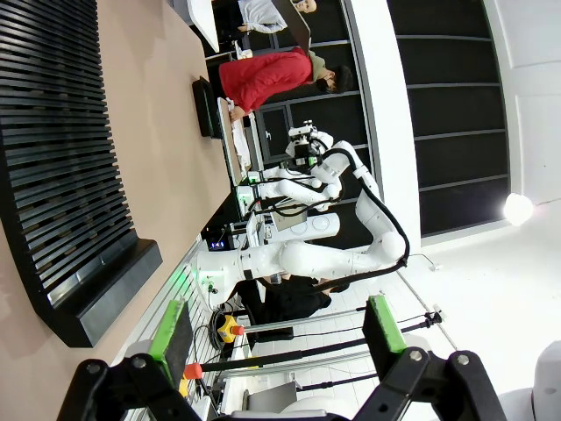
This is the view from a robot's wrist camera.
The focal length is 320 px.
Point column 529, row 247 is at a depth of 13.8 feet.
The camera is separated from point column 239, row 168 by 7.8 feet.
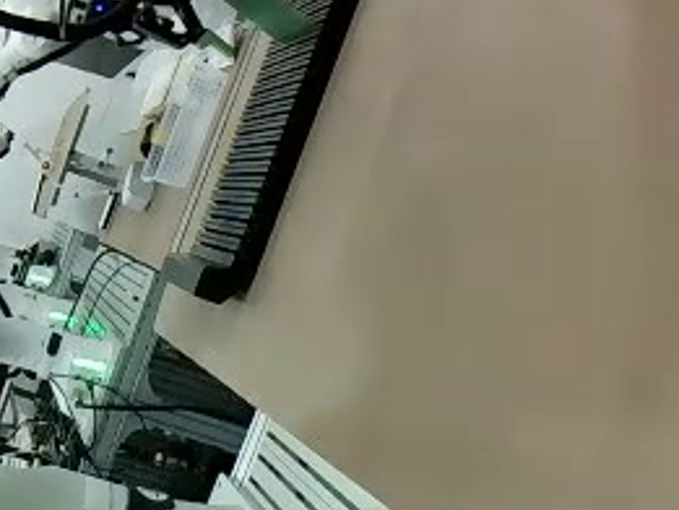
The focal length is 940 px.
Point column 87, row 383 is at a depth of 6.6 feet.
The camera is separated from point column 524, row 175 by 1.7 feet.
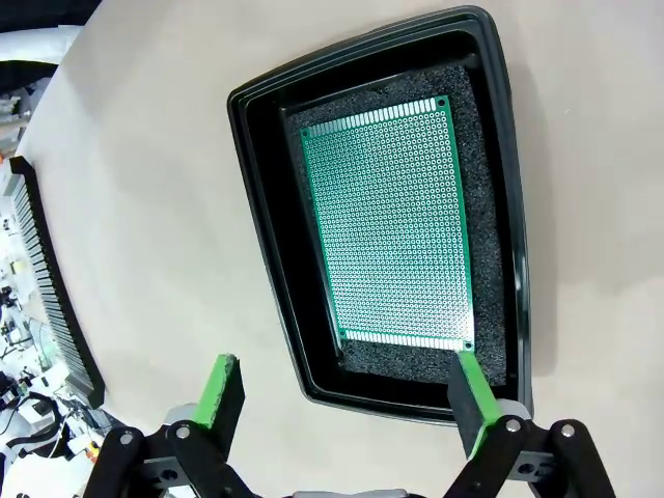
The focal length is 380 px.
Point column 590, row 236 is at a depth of 0.5 feet.
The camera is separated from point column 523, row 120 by 0.5 feet.
